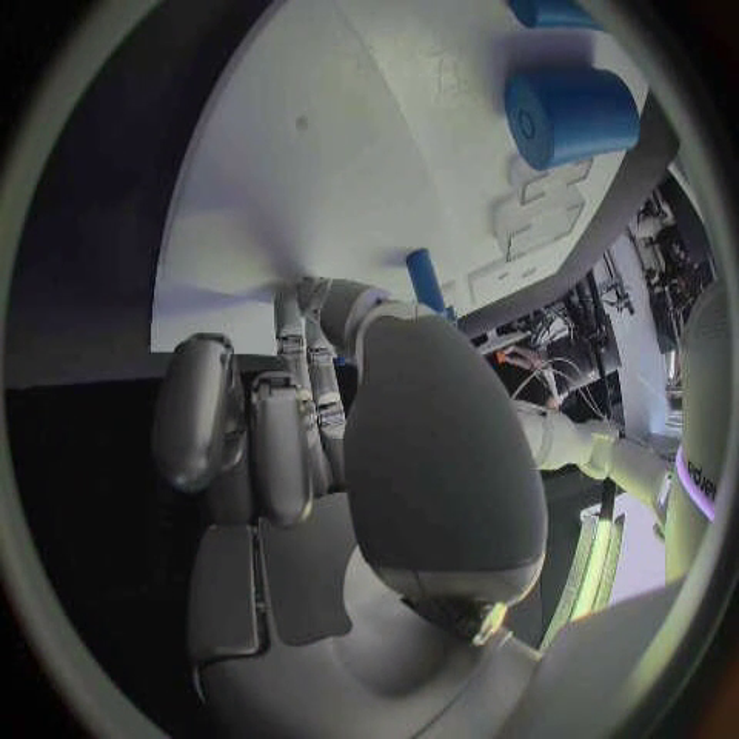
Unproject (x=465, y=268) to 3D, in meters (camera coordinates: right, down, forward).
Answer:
(0.099, -0.078, 0.179)

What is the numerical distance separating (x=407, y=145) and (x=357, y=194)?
0.093ft

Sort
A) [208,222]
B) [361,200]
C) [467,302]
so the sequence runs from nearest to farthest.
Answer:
[208,222] → [361,200] → [467,302]

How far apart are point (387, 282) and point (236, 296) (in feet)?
0.37

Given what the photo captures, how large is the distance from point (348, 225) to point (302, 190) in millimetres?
32

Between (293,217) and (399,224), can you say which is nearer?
(293,217)

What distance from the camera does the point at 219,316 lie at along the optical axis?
0.12m

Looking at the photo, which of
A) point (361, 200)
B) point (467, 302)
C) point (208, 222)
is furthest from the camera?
point (467, 302)

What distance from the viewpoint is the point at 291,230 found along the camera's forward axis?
87mm

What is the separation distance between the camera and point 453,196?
96mm

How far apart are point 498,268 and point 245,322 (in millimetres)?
242

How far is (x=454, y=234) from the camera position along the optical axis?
12.9 centimetres

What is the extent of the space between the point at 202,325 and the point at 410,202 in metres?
0.15

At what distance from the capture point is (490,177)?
0.09 meters

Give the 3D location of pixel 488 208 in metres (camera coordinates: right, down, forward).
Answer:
(0.084, -0.086, 0.109)

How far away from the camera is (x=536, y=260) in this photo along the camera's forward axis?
186 mm

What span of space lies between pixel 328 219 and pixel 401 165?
4.0 cm

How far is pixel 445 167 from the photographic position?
0.256ft

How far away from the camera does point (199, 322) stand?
4.66 inches

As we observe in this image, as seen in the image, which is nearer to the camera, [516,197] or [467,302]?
[516,197]

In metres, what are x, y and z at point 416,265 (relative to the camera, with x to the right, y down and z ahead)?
(0.033, -0.052, 0.121)

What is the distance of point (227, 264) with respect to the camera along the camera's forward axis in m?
0.09

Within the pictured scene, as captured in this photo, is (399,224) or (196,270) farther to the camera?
(399,224)
